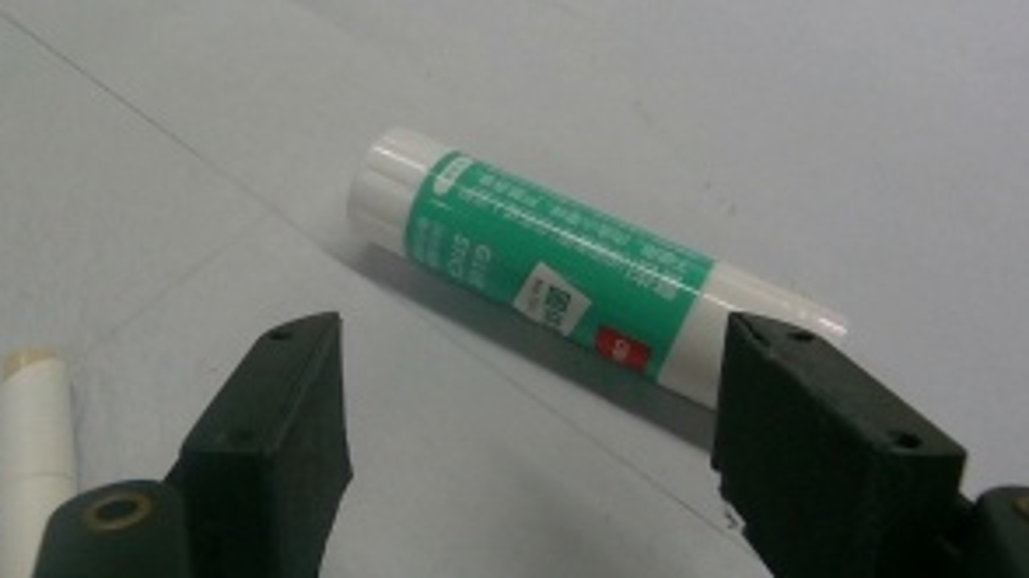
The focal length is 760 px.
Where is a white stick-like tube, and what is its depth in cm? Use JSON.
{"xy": [36, 404], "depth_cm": 13.6}
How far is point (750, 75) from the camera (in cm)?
20.7
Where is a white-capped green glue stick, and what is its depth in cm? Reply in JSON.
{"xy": [628, 292], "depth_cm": 13.7}
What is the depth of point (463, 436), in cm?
14.7
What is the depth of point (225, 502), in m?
0.07
